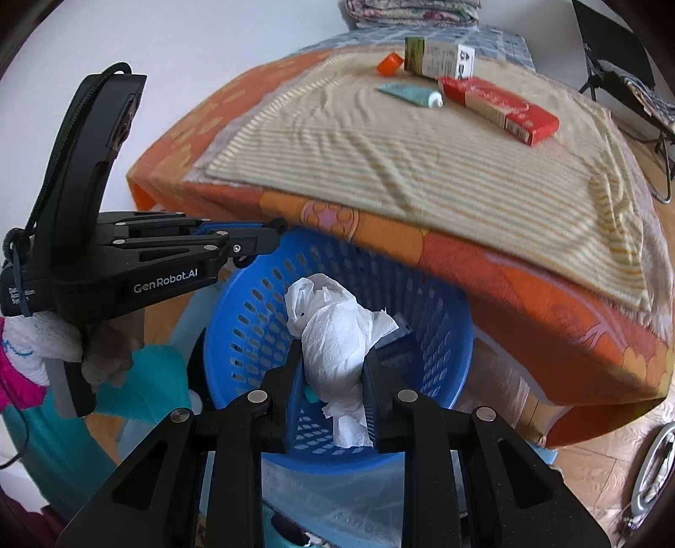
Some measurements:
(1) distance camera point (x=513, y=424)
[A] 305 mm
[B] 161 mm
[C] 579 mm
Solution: A
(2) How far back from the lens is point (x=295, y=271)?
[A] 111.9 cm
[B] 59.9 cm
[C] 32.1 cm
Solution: C
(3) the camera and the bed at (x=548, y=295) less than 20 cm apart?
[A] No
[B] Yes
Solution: B
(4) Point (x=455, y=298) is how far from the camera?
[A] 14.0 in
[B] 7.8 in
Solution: B
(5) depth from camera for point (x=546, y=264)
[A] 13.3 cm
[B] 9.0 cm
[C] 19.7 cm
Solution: A
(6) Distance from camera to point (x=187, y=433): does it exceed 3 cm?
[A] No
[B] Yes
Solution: B
